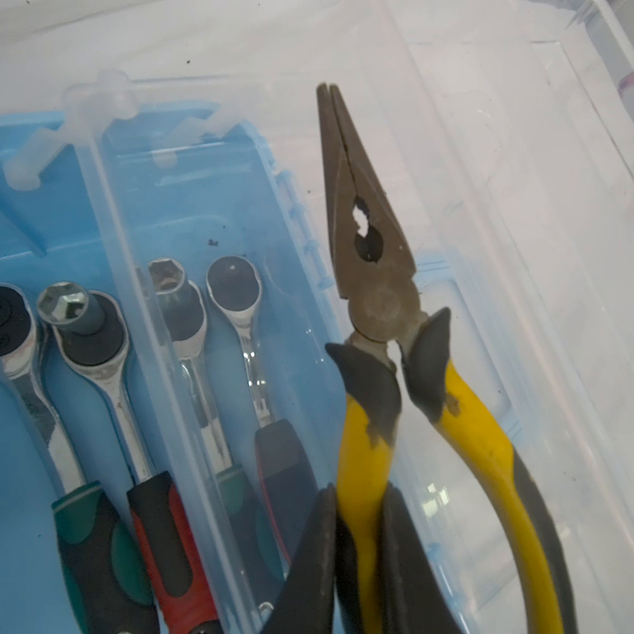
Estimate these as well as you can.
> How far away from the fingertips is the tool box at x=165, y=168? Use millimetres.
145
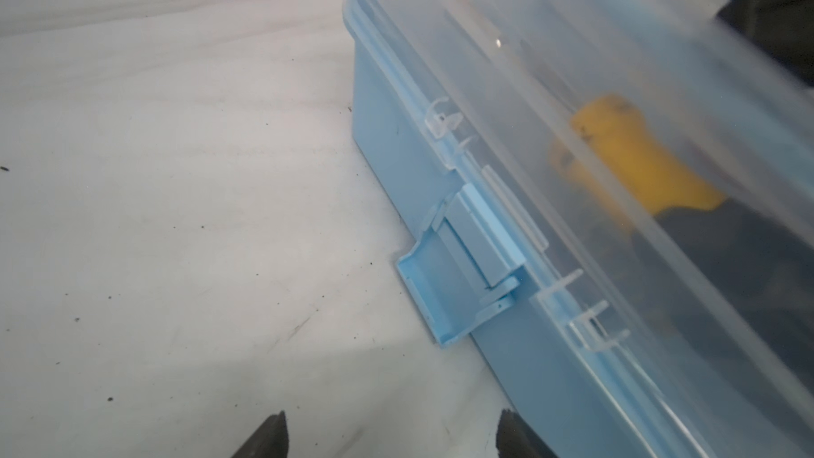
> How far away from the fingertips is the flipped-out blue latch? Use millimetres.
63
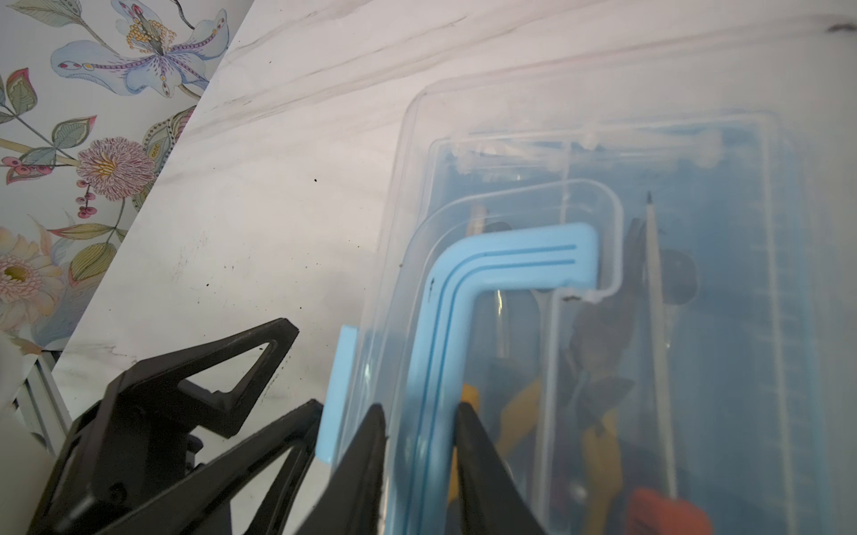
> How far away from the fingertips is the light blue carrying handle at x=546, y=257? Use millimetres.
64
